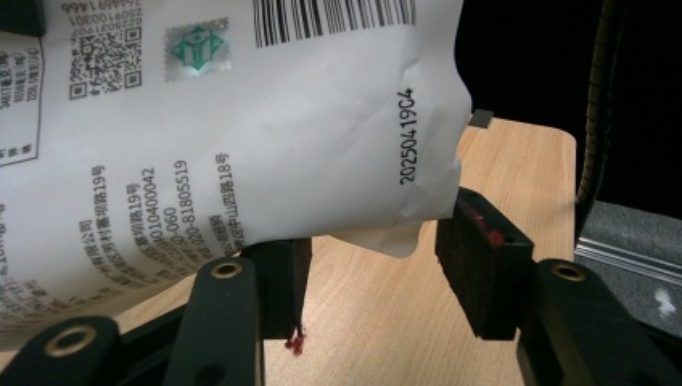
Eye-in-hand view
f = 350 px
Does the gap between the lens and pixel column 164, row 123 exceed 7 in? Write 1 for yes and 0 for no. 0
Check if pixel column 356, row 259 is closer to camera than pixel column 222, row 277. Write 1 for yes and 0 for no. 0
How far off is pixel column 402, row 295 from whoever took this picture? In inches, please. 8.0 in
